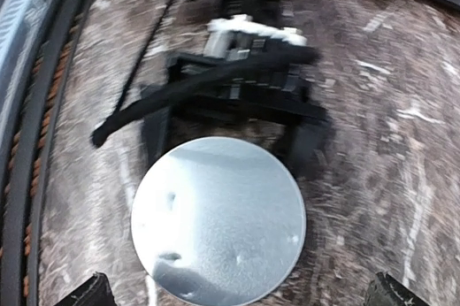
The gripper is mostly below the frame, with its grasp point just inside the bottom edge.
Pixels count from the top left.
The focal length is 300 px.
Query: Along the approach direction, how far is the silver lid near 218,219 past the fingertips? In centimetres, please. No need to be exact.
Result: 5
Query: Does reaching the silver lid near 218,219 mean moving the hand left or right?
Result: left
